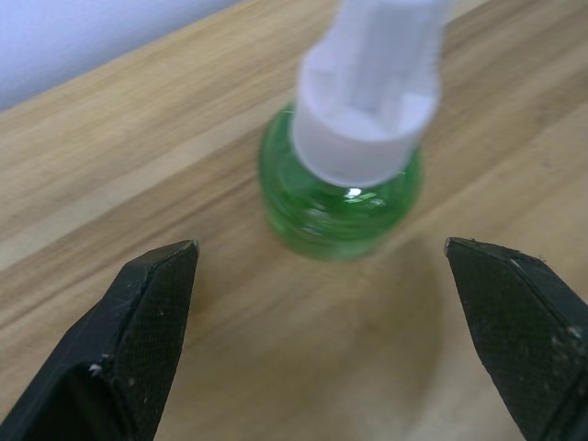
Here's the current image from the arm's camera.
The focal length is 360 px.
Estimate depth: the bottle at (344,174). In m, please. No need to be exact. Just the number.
0.08
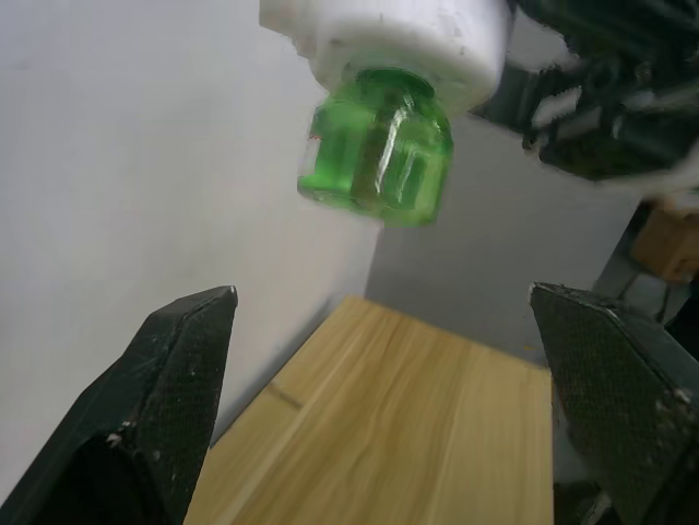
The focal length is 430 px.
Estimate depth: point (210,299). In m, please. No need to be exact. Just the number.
0.09
